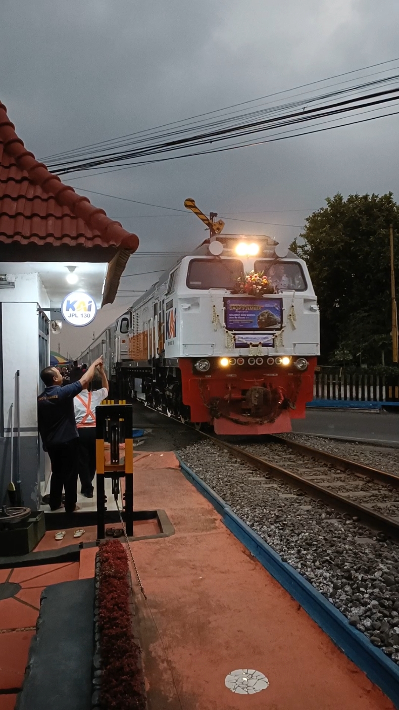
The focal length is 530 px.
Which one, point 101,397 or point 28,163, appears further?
point 101,397

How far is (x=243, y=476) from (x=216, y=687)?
517 centimetres

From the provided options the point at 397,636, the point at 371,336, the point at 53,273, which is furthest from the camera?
the point at 371,336

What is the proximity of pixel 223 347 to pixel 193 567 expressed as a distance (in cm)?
605

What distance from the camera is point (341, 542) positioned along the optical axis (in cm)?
493

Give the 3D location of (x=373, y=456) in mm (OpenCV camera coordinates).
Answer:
(3143, 1834, 9617)

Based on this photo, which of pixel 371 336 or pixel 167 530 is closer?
pixel 167 530

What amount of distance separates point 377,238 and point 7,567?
74.3 ft

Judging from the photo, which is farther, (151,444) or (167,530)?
(151,444)

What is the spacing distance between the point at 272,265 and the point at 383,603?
822 centimetres

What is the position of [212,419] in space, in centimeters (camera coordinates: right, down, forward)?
(25, 128, 1052)

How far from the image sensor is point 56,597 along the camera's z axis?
3.34 metres

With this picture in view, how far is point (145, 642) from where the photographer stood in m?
3.21

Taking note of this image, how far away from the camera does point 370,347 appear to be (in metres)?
23.3

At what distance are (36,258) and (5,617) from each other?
9.73 feet

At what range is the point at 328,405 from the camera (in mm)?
19391

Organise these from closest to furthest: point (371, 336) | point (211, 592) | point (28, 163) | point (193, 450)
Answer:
point (211, 592)
point (28, 163)
point (193, 450)
point (371, 336)

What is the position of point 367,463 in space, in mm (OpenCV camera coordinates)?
(2825, 1821, 8930)

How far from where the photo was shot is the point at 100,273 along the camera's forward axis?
19.4ft

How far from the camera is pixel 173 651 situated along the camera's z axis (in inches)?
122

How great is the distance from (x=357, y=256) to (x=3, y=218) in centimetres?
2286

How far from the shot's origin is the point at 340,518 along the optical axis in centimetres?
579

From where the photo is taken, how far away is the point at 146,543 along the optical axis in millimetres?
4910
